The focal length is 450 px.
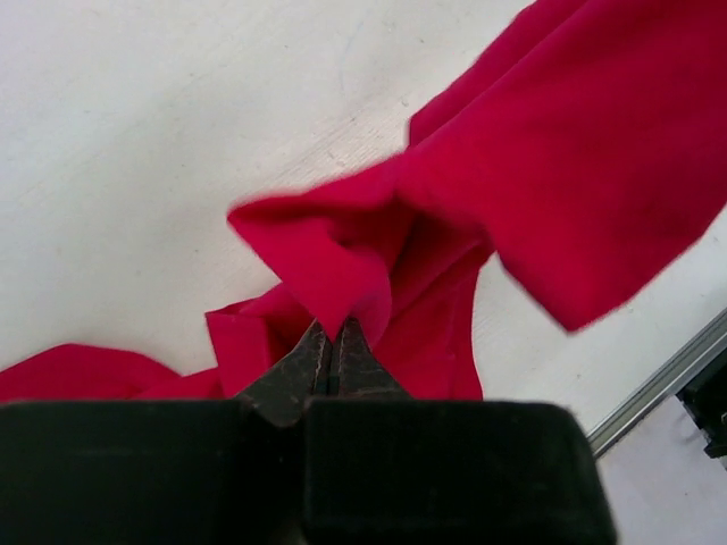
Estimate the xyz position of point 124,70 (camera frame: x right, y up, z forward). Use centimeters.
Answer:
(-15.3, 13.6, 29.2)

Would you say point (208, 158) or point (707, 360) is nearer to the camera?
point (208, 158)

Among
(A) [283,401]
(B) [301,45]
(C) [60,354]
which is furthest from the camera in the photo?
(B) [301,45]

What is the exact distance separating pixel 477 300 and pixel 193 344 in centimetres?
20.3

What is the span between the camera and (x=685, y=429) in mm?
352

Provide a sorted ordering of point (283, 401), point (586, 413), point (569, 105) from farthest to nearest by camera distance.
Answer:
point (586, 413) → point (569, 105) → point (283, 401)

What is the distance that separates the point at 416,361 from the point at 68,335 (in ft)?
0.758

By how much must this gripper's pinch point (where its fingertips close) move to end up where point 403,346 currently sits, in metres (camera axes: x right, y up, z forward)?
(0.037, -0.029, 0.142)

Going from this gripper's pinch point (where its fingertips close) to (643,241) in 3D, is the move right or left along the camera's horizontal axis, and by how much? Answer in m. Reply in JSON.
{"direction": "right", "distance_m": 0.089}

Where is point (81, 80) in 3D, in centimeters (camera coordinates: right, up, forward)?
(-17.9, 12.9, 28.8)

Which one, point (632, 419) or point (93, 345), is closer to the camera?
point (93, 345)

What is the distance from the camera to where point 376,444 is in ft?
0.107

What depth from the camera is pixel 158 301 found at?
298mm

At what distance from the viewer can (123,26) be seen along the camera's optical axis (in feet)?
0.955

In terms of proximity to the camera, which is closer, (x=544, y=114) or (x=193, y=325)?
(x=544, y=114)

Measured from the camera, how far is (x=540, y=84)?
136 millimetres

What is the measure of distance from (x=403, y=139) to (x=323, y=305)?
0.736ft

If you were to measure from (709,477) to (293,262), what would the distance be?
0.413 m

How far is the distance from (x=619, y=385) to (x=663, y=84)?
0.952ft

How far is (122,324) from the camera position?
29.6cm

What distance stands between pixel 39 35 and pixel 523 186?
32.1cm

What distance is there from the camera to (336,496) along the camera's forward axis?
30mm

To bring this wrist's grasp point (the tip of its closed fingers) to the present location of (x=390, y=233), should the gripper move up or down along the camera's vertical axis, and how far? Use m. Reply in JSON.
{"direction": "up", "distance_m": 0.033}

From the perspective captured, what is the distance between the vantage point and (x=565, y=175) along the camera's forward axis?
0.135m

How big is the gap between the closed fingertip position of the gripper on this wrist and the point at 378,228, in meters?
0.038

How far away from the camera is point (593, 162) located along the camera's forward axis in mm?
131

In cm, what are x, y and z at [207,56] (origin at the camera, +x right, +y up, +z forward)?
(-10.0, 14.9, 29.9)
